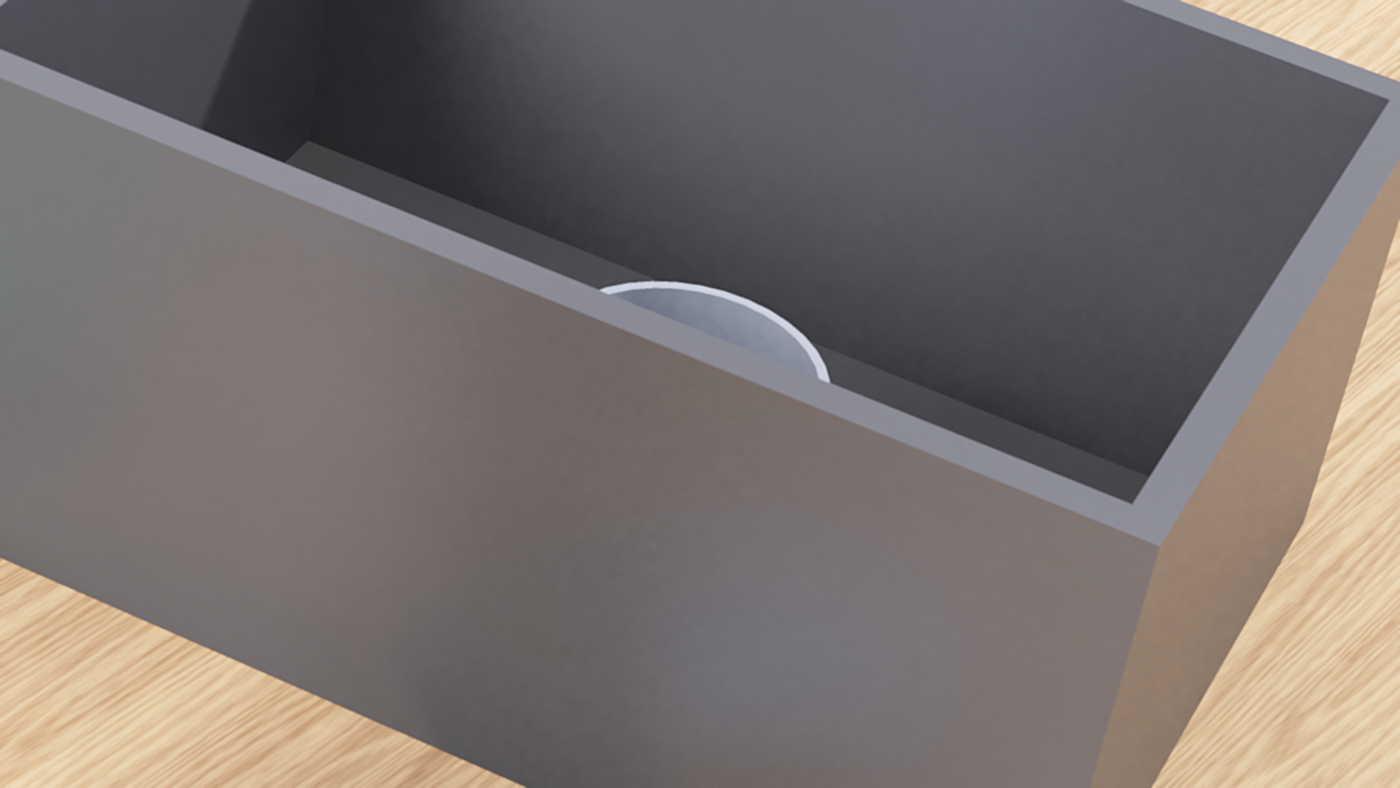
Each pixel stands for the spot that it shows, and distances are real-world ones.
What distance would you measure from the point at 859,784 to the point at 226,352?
0.216 meters

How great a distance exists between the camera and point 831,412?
1108 mm

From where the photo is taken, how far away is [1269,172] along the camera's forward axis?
4.291 ft

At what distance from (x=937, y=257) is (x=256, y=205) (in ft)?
0.981

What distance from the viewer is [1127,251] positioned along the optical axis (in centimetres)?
134.5

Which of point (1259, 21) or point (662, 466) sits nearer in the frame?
point (662, 466)

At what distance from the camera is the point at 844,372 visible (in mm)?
1406

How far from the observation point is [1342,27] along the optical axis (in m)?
1.642

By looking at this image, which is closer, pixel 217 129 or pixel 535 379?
pixel 535 379

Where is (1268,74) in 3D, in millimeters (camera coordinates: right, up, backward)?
(174, 98, -1290)

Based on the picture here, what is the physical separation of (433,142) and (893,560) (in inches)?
14.61

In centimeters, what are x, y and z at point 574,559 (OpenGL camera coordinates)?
(-3.5, -4.6, -117.2)

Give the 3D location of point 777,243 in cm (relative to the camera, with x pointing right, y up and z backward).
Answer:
(2.6, 5.0, -140.2)

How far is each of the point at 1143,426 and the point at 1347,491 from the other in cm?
7.8

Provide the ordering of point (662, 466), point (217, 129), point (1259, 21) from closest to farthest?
point (662, 466) → point (217, 129) → point (1259, 21)

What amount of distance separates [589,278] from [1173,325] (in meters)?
0.204

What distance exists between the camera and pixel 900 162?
4.476 ft

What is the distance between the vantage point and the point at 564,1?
138.8cm

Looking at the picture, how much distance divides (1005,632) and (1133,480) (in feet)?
0.893

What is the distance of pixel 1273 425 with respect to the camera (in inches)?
47.68

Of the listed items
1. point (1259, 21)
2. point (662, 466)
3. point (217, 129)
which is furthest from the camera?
point (1259, 21)

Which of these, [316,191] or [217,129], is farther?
[217,129]

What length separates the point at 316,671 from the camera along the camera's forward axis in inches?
48.73
